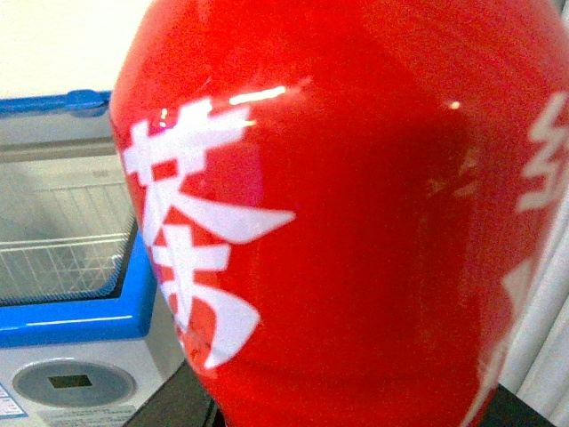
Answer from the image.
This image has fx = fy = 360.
Input: What's nearer the camera in this picture, point [136, 331] or point [460, 153]? Reply in plain English.
Output: Point [136, 331] and point [460, 153] differ in depth, and the closer of them is point [460, 153].
Input: Determine the distance from point [395, 143] to point [301, 32]. Round it. Reply in plain English.
Output: The segment joining point [395, 143] and point [301, 32] has a length of 0.03m.
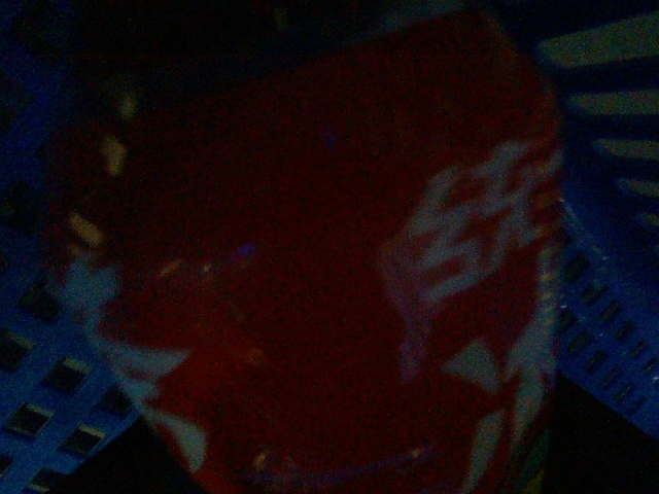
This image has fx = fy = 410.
Input: What's nearer the camera in this picture, point [136, 448] or point [573, 371]? Reply in plain English.
Output: Point [136, 448] and point [573, 371] differ in depth, and the closer of them is point [136, 448].
Input: Determine the distance from point [97, 465] to point [2, 385]. Round it. Reply in plain English.
Output: The segment joining point [97, 465] and point [2, 385] has a length of 0.04m.
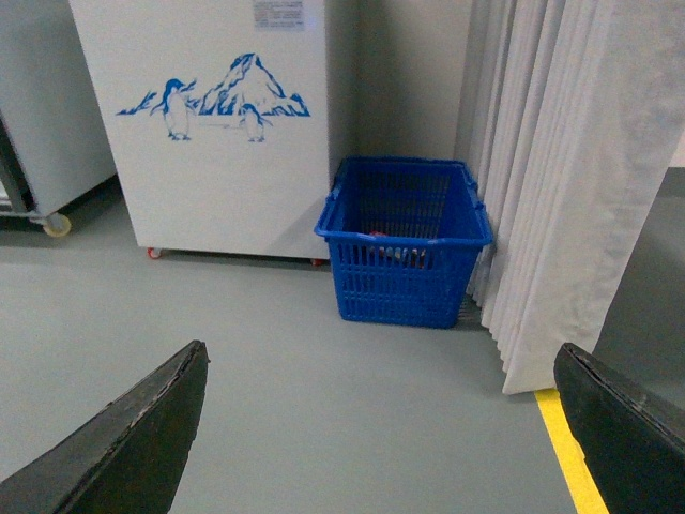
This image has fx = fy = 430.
Input: What's nearer the camera in this picture, point [535, 142] or point [501, 330]? Reply in plain English.
Output: Point [535, 142] and point [501, 330] differ in depth, and the closer of them is point [535, 142].
Input: Determine the distance from point [642, 155] to point [623, 129]. Round it. Reply in plain English.
Output: The segment joining point [642, 155] and point [623, 129] has a length of 0.05m.
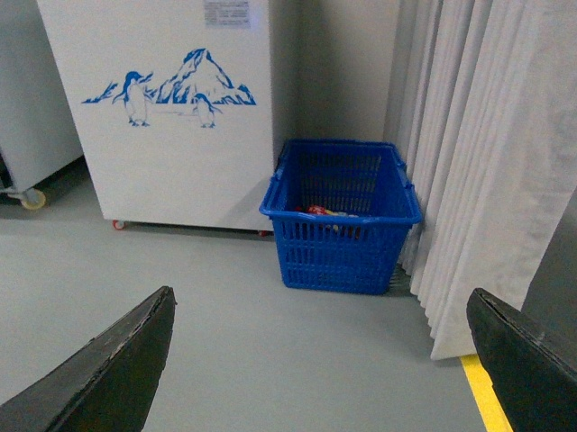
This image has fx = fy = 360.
Input: What's nearer the camera in this picture, point [136, 332] or point [195, 101]? Reply in plain English.
Output: Point [136, 332] and point [195, 101] differ in depth, and the closer of them is point [136, 332].
Input: Determine the distance from point [301, 272] to point [436, 278]. Round it. Reply in plain English.
Output: The segment joining point [301, 272] and point [436, 278] has a length of 0.30m.
